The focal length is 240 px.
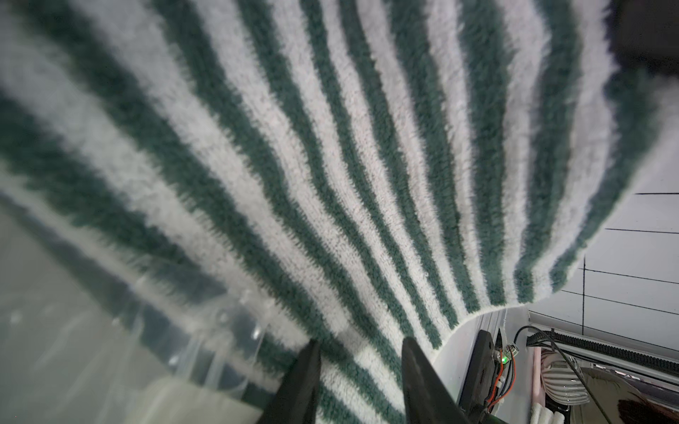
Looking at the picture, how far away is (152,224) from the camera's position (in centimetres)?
5.7

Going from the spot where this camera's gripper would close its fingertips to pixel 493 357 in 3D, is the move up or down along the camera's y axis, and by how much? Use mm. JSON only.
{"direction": "down", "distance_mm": 113}

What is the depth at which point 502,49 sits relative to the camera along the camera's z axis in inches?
2.40

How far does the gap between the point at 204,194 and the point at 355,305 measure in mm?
71

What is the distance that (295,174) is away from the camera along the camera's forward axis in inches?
2.94

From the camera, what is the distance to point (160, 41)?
0.050 m

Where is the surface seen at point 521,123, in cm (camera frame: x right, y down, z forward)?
(5.0, -2.4, 6.9)

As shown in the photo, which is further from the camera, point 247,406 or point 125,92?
point 247,406

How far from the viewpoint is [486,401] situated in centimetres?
26.7

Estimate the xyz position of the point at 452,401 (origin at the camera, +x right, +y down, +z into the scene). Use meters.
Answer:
(0.027, 0.047, 0.063)

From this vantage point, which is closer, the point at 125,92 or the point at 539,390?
the point at 125,92

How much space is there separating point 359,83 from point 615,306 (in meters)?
0.572

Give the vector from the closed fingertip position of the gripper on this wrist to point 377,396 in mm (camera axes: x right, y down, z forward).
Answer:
(14, 37, 26)

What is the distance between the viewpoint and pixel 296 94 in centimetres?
6.6

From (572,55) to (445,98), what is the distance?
3.3cm

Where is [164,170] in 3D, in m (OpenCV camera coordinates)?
(-0.043, -0.009, 0.056)

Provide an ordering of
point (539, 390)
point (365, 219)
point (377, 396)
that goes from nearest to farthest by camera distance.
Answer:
1. point (365, 219)
2. point (377, 396)
3. point (539, 390)

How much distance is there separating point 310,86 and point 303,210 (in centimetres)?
3.5

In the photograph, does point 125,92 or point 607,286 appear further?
point 607,286

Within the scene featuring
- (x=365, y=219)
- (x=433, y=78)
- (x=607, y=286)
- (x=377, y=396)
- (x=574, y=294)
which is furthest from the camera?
(x=574, y=294)

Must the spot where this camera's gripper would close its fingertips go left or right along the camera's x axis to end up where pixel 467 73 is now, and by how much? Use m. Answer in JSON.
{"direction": "right", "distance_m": 0.033}

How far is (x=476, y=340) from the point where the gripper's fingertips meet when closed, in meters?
0.250

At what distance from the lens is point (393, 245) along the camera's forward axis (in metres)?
0.107

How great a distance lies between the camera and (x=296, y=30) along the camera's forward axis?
0.202ft

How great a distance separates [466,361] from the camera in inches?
10.01

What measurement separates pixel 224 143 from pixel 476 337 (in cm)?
31.8
